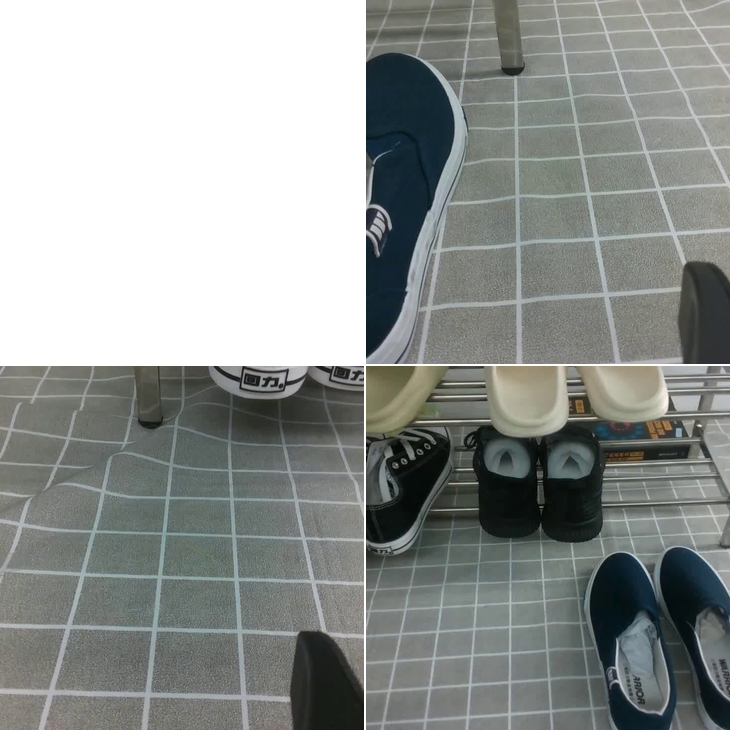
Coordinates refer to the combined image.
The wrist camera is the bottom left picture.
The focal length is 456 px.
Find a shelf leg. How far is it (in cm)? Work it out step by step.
Position in the image: (149, 396)
Edge pixels: (136, 397), (160, 396)
Size in pixels = sqrt((160 - 136)**2 + (397 - 396)**2) = 24 px
Real size ~ 2.3 cm
Distance from the camera = focal length * real size / size in pixels = 456 * 2.3 / 24 = 43.7 cm
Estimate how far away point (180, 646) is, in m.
0.258
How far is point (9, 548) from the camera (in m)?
0.310
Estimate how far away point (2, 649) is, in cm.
25.6
